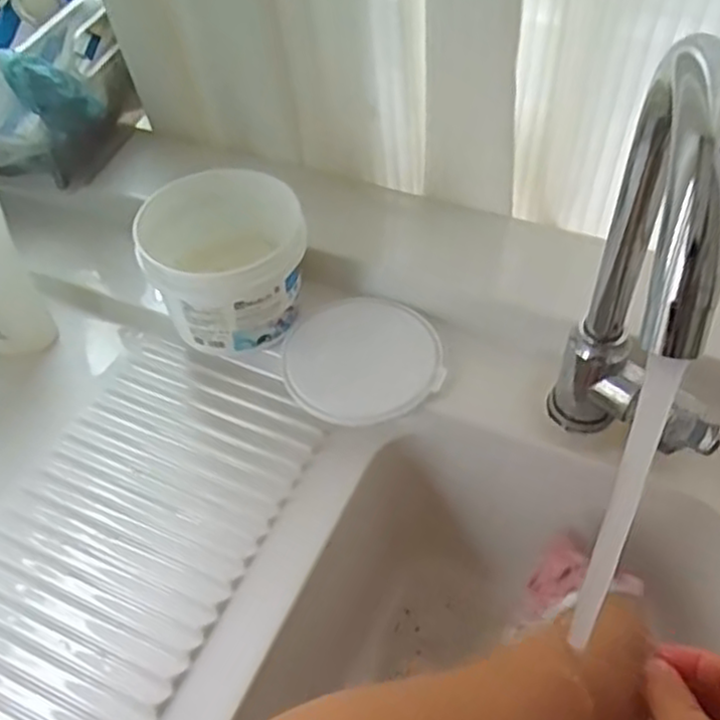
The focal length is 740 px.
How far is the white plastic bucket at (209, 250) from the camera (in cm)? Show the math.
Edges: (219, 169), (219, 354)
Physical size ≈ 14.8 cm
Size in the image = 354 − 169 = 185 px
Distance = focal length × physical size ÷ size in the image = 740 × 14.8 ÷ 185 = 59.2 cm
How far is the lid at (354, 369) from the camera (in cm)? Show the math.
Edges: (281, 365), (443, 365)
Physical size ≈ 13.0 cm
Size in the image = 443 − 281 = 162 px
Distance = focal length × physical size ÷ size in the image = 740 × 13.0 ÷ 162 = 59.4 cm
